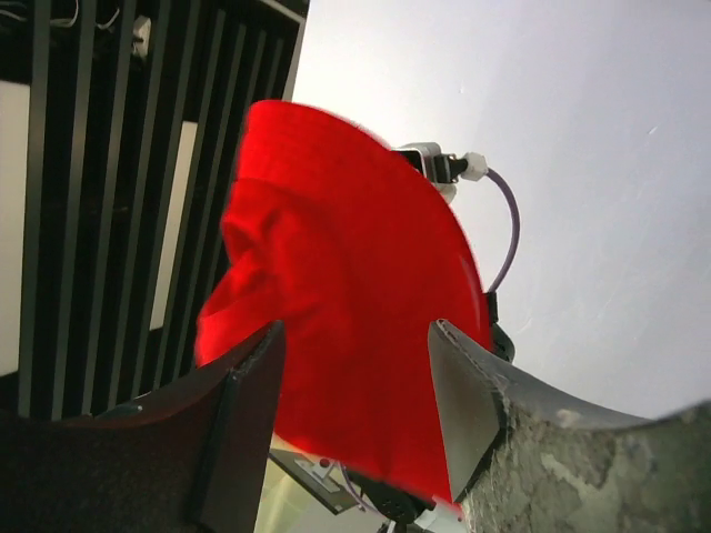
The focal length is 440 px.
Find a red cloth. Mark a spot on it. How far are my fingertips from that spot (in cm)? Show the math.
Where the fingertips would meet: pixel (357, 325), depth ≈ 14.9 cm
Red cloth: pixel (349, 250), depth ≈ 25.0 cm
Ahead = object depth - fingertip depth = 25.0 - 14.9 = 10.1 cm
Right of the fingertips ≈ -0.5 cm
Down from the fingertips ≈ -3.1 cm
Distance = √(ahead² + right² + down²) = √(10.1² + (-0.5)² + (-3.1)²) = 10.6 cm
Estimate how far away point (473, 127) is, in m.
0.774
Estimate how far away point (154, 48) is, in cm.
213.2
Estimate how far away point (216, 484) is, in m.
0.080
